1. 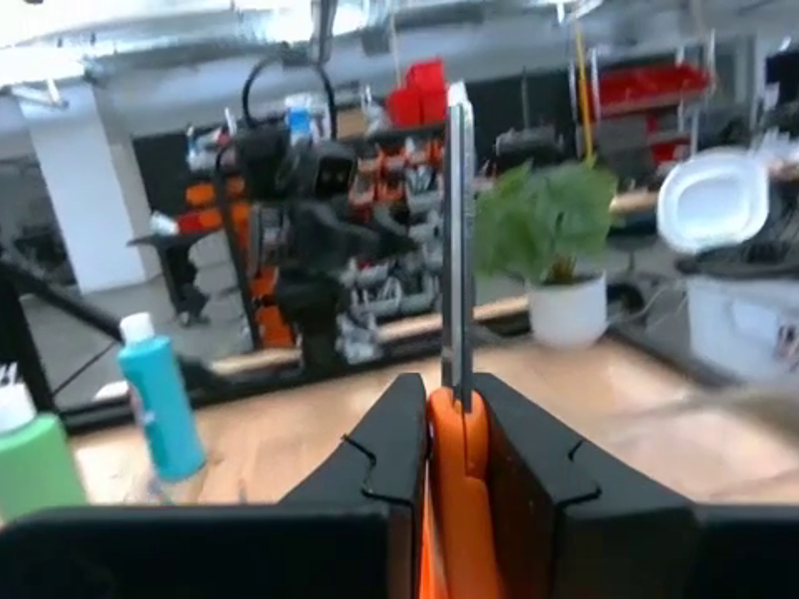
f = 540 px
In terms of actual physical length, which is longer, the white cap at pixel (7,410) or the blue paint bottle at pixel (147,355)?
the blue paint bottle
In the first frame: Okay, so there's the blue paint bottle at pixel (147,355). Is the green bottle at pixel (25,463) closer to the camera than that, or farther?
closer
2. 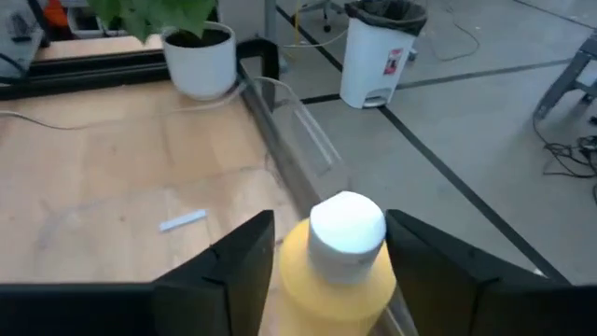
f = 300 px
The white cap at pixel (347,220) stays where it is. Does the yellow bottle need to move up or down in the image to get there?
up
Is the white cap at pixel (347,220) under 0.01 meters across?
no
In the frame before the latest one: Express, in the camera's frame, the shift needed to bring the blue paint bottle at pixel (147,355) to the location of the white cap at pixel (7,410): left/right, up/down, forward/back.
left: 0.022 meters; down: 0.021 meters; back: 0.153 meters
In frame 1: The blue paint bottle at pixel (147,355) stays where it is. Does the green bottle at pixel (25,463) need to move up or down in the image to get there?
up
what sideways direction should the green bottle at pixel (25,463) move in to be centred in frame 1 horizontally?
right
